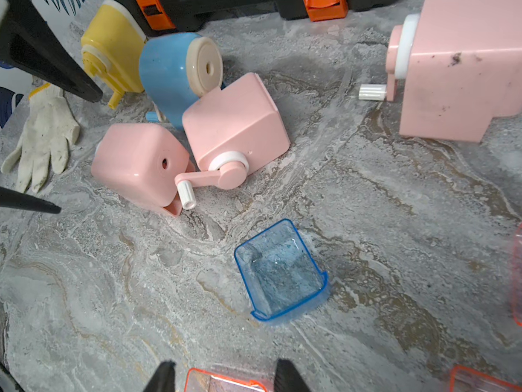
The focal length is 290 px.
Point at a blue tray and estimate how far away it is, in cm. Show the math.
Pixel: (286, 282)
Edge pixels: (248, 292), (311, 256)
Apparent size = √((311 - 248)² + (292 - 256)²) = 73 px
Actual size ≈ 5.6 cm
Distance from the camera = focal length · actual size / apparent size = 290 · 5.6 / 73 = 22.2 cm
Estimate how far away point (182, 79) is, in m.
0.252
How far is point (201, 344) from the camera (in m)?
0.230
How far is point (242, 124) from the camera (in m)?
0.226
